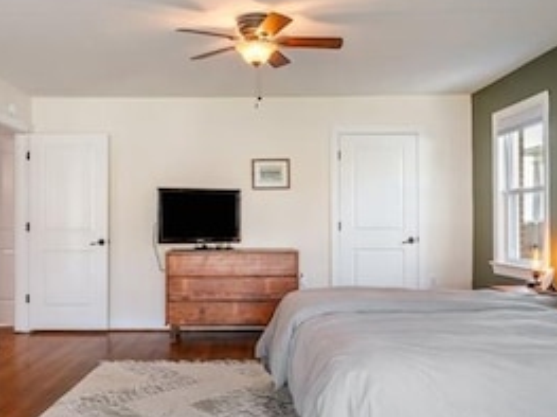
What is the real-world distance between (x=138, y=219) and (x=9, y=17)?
8.76 ft

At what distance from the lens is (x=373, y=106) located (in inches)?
247

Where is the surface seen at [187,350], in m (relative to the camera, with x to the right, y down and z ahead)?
(-0.78, 1.18, 5.10)

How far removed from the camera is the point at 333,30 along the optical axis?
4.15 meters

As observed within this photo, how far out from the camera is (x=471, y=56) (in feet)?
16.0

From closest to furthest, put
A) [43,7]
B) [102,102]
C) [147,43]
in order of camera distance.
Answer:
[43,7], [147,43], [102,102]

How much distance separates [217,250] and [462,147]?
106 inches

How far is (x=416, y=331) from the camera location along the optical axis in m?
2.56

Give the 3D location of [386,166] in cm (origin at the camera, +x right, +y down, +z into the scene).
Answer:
(105, -42, 629)

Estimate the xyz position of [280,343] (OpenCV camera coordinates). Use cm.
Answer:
(0, 71, 323)

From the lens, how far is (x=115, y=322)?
6021 mm

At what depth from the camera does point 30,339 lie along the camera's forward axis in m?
5.50

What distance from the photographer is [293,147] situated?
621 cm

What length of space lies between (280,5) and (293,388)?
7.07 feet

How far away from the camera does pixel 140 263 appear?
19.8 ft

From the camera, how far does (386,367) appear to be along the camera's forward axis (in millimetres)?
2102

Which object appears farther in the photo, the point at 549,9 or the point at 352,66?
the point at 352,66

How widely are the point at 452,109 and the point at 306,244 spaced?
2002 millimetres

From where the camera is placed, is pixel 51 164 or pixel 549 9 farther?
pixel 51 164

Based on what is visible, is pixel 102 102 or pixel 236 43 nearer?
pixel 236 43

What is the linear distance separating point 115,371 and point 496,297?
2.54m

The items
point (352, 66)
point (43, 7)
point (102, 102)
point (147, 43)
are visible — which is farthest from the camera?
point (102, 102)

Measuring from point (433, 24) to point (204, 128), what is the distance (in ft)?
8.87
